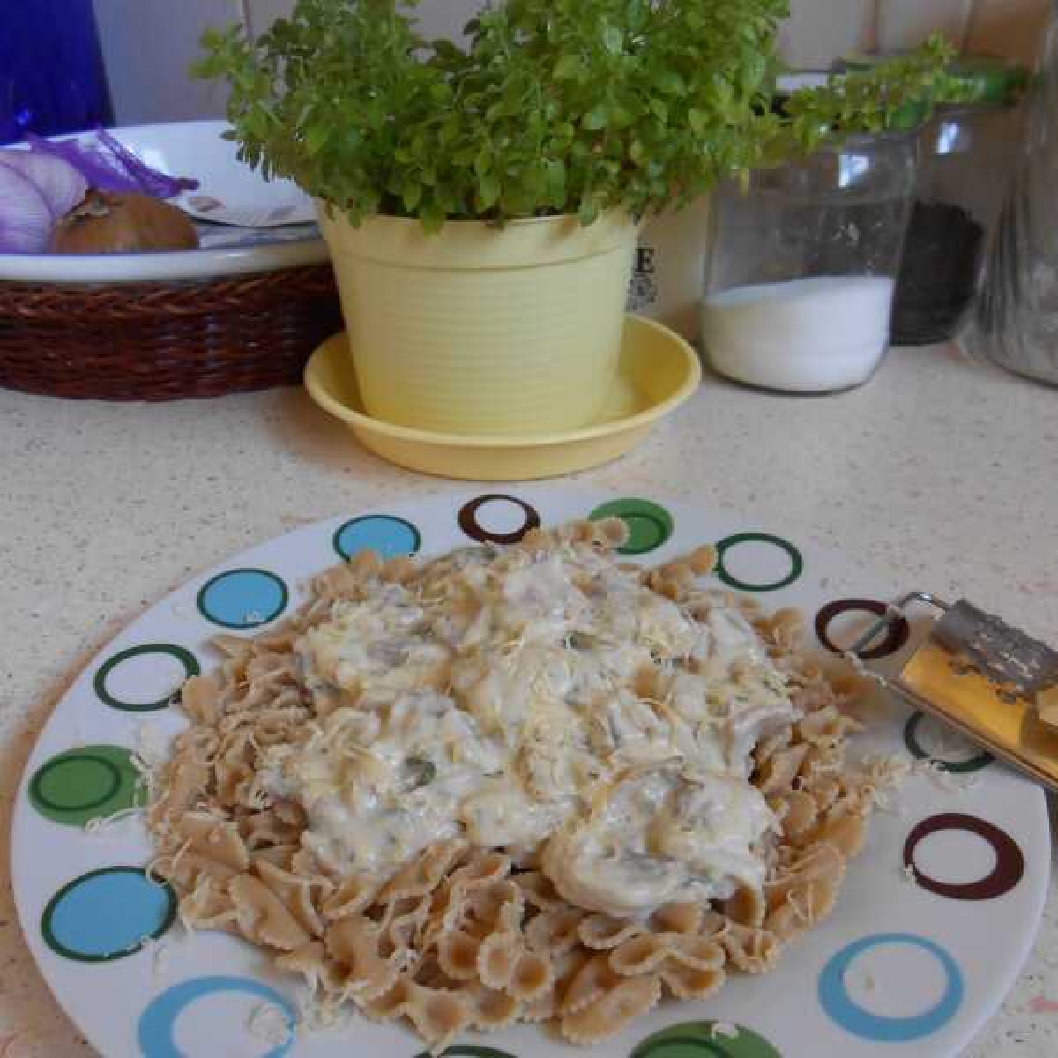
[request] Assess if the whole wheat farfalle pasta at pixel (514, 785) is at a larger distance from the camera than the yellow saucer dish at pixel (521, 454).
[reply] No
[request] What's the distance between the green herb sprig at pixel (875, 96) and point (538, 512)? Roughly is fine. Write numbers in words.
[reply] Two hundred three millimetres
[request] What's the straight distance from the yellow flower pot at pixel (485, 320) over to the dark glass jar at pixel (956, 201)? Roughly is fine. Write numbers in words.
[reply] Two hundred fifty-four millimetres
[request] What's the range from the camera to the green herb sprig at pixel (875, 96)? Roughly is fine. Write numbers in words.
[reply] Six hundred forty-nine millimetres
[request] What is the depth value of point (538, 512)? Roughly is fine. Write numbers in words.
[reply] Six hundred twenty millimetres
[request] what depth is the dark glass jar at pixel (956, 201) at
Roughly is fine. Write numbers in words.
[reply] Seven hundred sixty-two millimetres
[request] distance the yellow saucer dish at pixel (521, 454) and the whole wheat farfalle pasta at pixel (514, 785)
Roughly is fine. Write numbers in words.
[reply] One hundred seventy-nine millimetres
[request] Tell me the distance between the jar lid at pixel (967, 71) and point (409, 445). Roughly is fine. Write numbers in words.
[reply] Two hundred seventy-four millimetres
